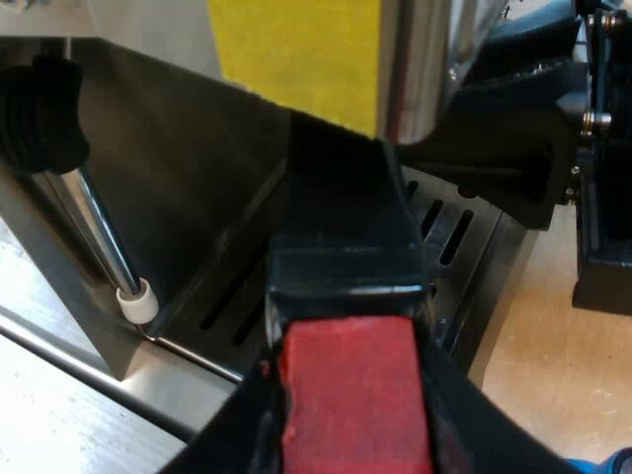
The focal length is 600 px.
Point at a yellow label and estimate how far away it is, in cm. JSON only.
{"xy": [295, 49], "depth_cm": 7.9}
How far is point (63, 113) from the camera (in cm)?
14.9
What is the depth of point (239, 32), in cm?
8.1
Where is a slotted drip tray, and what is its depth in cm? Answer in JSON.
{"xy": [444, 223], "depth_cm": 29.0}
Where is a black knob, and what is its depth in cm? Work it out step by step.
Pixel: (40, 115)
Edge pixels: (44, 55), (44, 171)
Size in pixels = 171 − 55 = 116 px
Actual size ≈ 2.8 cm
Depth = focal length × actual size ÷ size in pixels = 600 × 2.8 ÷ 116 = 14.5 cm
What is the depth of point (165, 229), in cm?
23.4
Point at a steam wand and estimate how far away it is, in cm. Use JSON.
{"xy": [104, 237], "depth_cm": 19.4}
